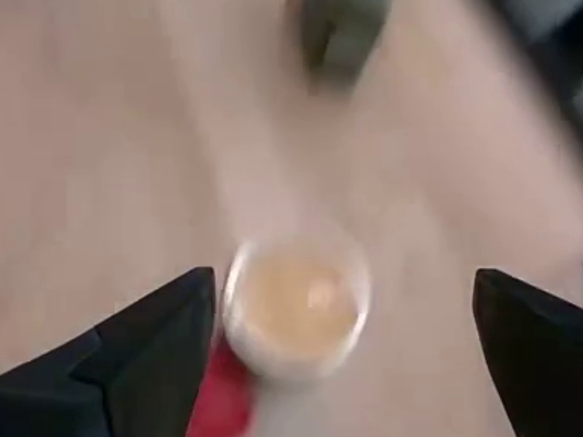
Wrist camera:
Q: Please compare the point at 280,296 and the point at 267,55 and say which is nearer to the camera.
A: point at 280,296
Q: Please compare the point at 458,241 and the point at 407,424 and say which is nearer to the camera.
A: point at 407,424
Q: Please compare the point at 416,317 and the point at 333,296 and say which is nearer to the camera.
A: point at 333,296
